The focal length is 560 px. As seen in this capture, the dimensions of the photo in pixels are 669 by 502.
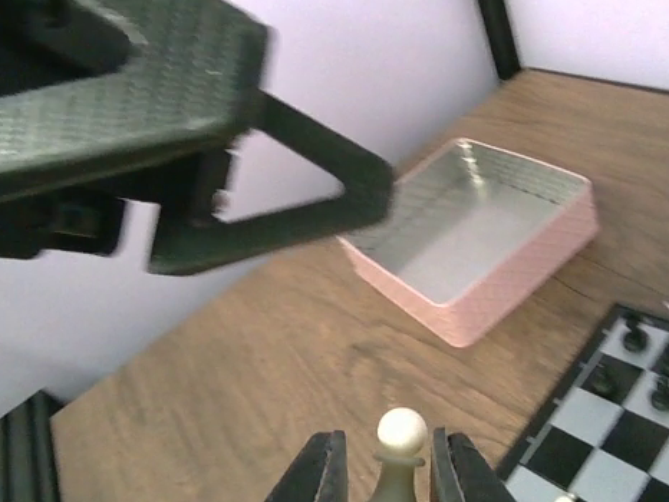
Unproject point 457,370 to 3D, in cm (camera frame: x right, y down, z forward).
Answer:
(9.5, 9.3, 42.5)

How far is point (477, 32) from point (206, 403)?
0.595m

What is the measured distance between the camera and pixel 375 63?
71.0 cm

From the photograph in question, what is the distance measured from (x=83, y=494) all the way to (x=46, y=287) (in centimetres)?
23.1

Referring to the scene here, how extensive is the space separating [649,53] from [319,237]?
599 mm

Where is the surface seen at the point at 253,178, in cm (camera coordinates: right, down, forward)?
(-9.7, -8.7, 69.0)

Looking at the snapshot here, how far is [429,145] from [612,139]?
8.53 inches

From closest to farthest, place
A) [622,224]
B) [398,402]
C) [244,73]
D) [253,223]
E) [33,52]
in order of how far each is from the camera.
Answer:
[244,73] < [33,52] < [253,223] < [398,402] < [622,224]

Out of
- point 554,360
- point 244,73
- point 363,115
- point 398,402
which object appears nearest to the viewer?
point 244,73

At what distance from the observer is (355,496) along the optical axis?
38.5cm

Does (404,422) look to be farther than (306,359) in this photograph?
No

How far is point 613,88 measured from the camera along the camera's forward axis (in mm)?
617

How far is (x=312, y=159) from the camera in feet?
0.502

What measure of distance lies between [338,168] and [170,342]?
0.514 m

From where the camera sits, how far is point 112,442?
53.8cm

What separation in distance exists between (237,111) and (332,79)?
0.645 m

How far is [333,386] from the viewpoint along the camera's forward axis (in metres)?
0.470

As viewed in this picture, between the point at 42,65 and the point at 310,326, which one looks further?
the point at 310,326

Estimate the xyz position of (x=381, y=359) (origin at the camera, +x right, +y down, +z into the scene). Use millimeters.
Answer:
(40, 91, 468)

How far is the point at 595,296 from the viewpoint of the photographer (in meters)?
0.419

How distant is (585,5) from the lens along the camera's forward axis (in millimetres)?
626

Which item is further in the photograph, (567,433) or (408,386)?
(408,386)

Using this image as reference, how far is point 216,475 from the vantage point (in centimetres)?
45.4
